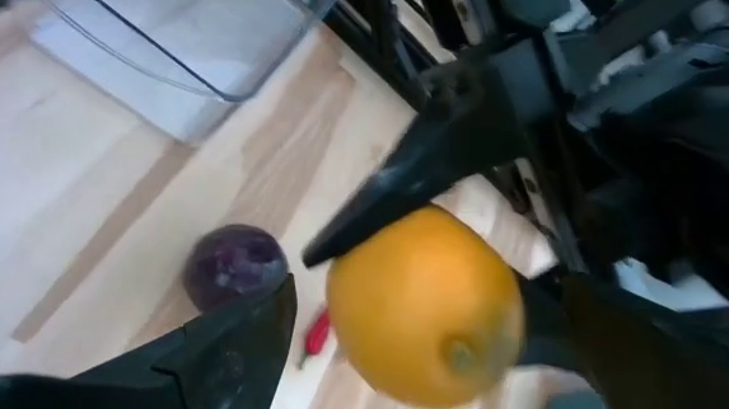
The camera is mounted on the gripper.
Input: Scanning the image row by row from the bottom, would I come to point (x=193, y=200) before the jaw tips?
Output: No.
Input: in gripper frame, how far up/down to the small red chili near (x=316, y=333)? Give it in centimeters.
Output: The gripper should go 14.2 centimeters down.
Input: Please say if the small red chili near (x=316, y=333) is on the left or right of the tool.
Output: Left, judging by the image.
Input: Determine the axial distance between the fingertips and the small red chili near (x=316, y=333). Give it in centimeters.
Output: 18.0 centimeters.
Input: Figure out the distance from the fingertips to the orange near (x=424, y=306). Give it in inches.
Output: It's 0.3 inches.
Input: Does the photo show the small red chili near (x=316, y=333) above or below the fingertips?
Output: The small red chili near (x=316, y=333) appears below the fingertips in the photo.
